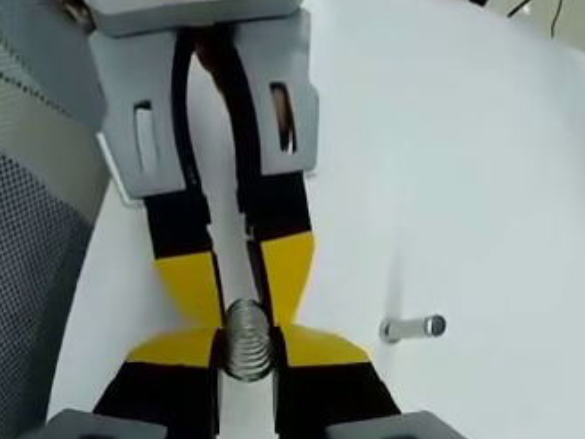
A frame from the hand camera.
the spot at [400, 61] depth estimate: 12 inches.
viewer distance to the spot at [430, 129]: 12 inches.
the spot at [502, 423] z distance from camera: 9 inches.
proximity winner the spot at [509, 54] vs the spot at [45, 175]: The spot at [45, 175].
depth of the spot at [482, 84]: 13 inches.
